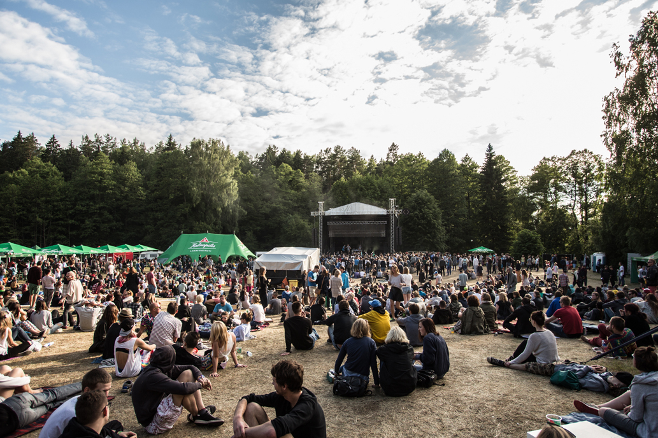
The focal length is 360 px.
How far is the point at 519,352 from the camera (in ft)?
18.5

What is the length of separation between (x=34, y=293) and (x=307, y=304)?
8.13 m

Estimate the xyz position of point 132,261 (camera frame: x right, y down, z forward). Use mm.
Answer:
(-13105, 2831, 24390)

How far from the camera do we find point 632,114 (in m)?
18.4

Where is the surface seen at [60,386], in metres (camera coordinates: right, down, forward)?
(-3.48, 2.17, 4.74)

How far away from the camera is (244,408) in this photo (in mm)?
2621

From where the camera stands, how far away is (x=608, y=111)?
19262mm

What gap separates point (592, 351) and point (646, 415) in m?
3.75

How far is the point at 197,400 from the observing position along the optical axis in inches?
150

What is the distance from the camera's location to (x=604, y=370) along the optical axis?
15.9 ft

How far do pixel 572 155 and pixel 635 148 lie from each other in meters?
24.3

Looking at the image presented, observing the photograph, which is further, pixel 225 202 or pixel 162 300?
pixel 225 202

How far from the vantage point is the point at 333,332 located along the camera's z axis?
21.7ft

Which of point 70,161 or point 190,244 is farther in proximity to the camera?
point 70,161

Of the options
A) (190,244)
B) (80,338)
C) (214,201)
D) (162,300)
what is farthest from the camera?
(214,201)

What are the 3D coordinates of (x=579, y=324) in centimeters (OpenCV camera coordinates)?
(509, 214, 732)

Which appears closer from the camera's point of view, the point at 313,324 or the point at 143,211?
the point at 313,324

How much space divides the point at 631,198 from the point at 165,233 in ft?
133

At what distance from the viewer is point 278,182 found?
159ft

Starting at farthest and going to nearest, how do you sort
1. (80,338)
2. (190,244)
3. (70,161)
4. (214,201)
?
(70,161), (214,201), (190,244), (80,338)

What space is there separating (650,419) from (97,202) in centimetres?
4965

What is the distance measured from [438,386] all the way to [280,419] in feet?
10.2

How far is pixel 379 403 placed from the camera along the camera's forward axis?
4.28 meters
